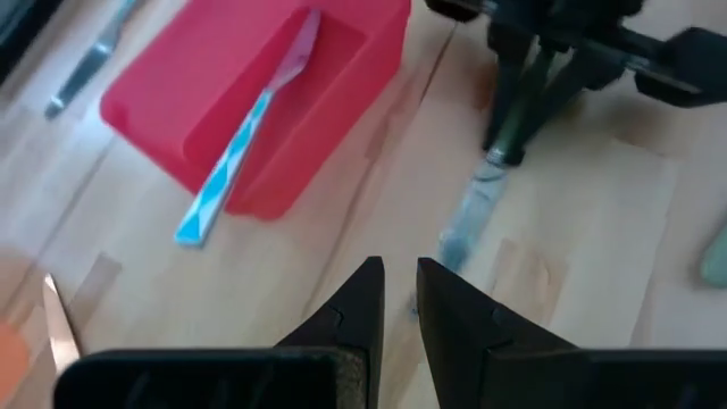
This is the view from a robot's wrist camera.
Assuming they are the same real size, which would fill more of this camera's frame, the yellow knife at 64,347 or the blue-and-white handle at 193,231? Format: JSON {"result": "the blue-and-white handle"}
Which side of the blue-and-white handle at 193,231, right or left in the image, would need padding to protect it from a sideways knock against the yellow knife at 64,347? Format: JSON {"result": "left"}
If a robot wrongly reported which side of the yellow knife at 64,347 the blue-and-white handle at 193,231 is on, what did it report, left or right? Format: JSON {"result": "left"}
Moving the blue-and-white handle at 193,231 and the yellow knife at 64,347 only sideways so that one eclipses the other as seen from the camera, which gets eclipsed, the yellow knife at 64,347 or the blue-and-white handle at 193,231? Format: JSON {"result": "the yellow knife"}
